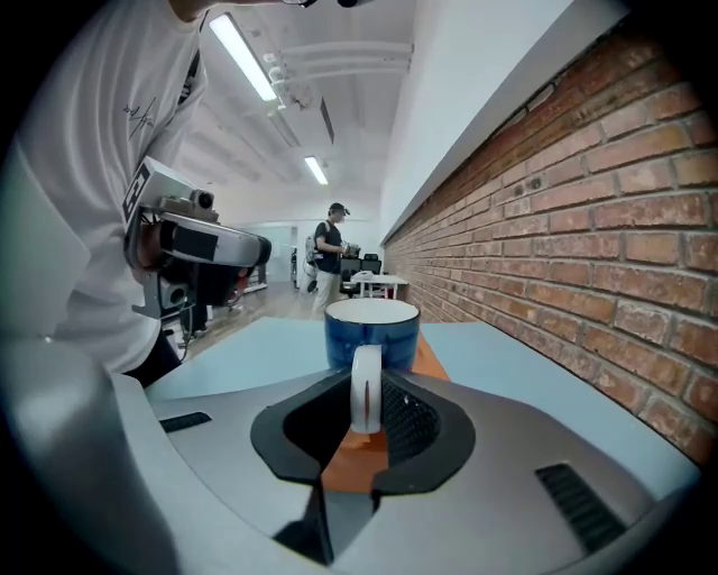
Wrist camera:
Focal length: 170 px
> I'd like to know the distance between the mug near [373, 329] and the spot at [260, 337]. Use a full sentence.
The distance from the mug near [373, 329] to the spot at [260, 337] is 16.6in.
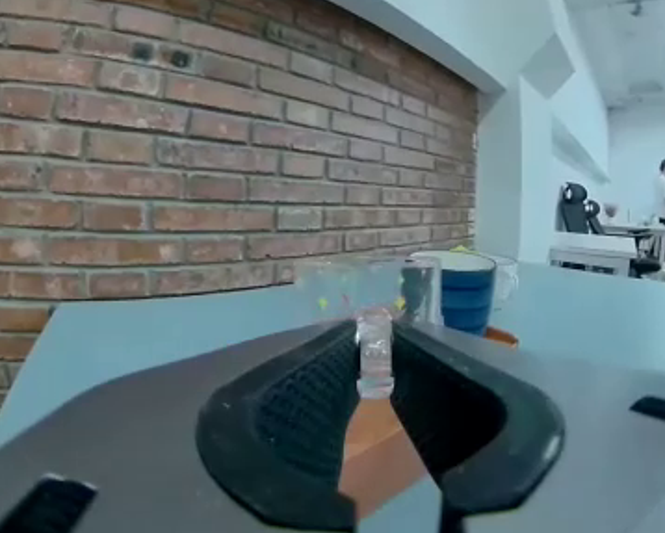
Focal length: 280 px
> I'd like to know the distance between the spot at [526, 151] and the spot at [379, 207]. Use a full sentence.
The distance from the spot at [526, 151] to the spot at [379, 207] is 25.6in.
